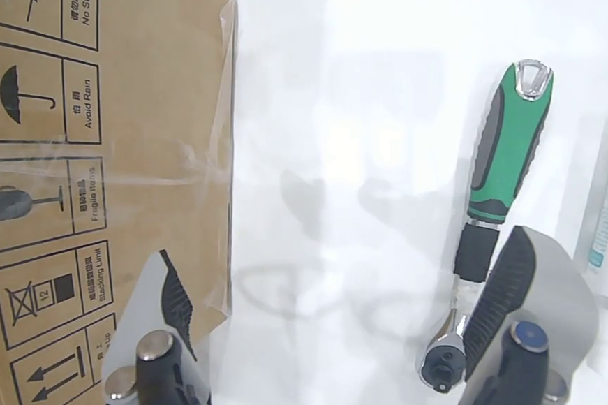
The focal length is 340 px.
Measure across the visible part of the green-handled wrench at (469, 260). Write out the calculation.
Actual size: about 20.4 cm
Endpoints: (430, 385), (534, 60)
Apparent size = sqrt((534 - 430)^2 + (385 - 60)^2) = 341 px
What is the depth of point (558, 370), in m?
0.075
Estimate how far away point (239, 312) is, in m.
0.276
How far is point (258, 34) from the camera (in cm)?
22.4
